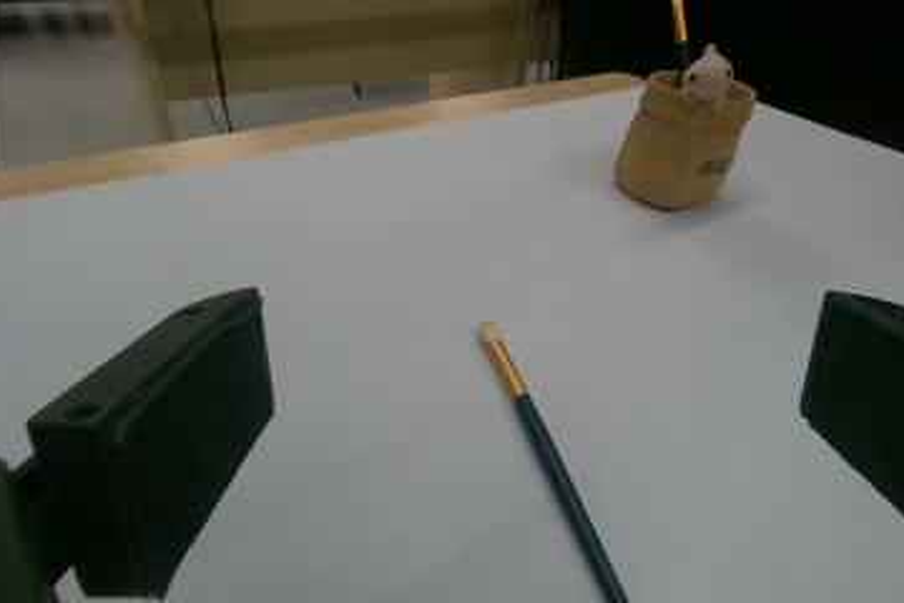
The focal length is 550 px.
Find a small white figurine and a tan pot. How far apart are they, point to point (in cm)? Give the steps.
Small white figurine: pixel (711, 74), depth ~ 32.4 cm
Tan pot: pixel (681, 141), depth ~ 35.4 cm
Gap across the image ~ 3.3 cm
Depth gap = 35.4 - 32.4 = 3.0 cm
Distance = sqrt(gap across the image**2 + depth gap**2) = sqrt(3.3**2 + 3.0**2) = 4.5 cm
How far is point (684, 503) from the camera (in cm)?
19.9
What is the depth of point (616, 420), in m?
0.228
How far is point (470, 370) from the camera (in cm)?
24.3
